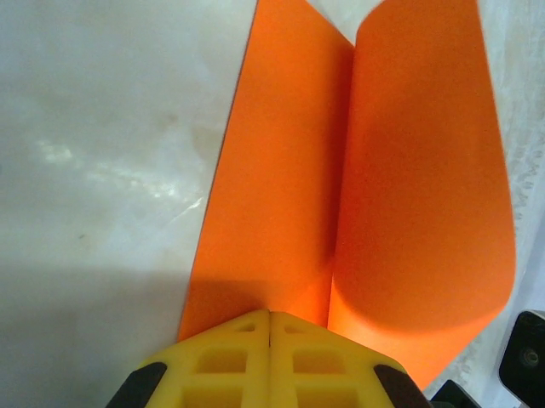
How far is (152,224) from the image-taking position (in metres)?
0.065

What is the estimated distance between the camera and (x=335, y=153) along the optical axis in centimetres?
10.0

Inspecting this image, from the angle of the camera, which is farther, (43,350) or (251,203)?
(251,203)

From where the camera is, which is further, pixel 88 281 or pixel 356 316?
pixel 356 316

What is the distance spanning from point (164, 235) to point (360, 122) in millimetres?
57

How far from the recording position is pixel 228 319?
8.4 centimetres

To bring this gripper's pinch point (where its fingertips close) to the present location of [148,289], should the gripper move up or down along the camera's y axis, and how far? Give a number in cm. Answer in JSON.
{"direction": "up", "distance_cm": 1.8}

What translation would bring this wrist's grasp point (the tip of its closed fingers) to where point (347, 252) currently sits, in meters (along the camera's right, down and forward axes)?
(0.022, -0.021, 0.001)

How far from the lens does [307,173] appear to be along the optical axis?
0.093 metres

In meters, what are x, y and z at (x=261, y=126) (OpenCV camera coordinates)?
(-0.001, -0.019, 0.078)

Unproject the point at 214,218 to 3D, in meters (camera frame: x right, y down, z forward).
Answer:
(-0.012, 0.002, 0.074)

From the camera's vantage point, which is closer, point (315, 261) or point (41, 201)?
point (41, 201)

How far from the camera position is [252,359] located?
0.219 feet

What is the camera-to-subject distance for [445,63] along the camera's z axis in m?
0.070

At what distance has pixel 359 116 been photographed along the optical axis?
0.089 metres

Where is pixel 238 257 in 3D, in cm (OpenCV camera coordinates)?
(-0.7, 1.2, 8.2)

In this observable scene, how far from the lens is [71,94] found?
50 millimetres

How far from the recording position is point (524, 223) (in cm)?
41.9

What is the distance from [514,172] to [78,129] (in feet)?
1.144

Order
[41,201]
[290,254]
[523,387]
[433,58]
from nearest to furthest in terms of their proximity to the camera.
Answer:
[41,201]
[433,58]
[290,254]
[523,387]

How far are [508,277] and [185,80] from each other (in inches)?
3.12

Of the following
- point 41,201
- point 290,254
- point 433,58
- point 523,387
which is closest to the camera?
point 41,201

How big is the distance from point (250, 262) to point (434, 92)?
0.189ft

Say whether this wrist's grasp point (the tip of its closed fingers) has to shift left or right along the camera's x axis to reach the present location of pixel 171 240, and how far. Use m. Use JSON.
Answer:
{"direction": "left", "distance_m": 0.020}

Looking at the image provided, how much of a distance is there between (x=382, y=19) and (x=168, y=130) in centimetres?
5.9

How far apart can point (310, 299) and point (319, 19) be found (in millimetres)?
79

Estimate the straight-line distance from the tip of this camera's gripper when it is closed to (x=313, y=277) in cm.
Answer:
2.1
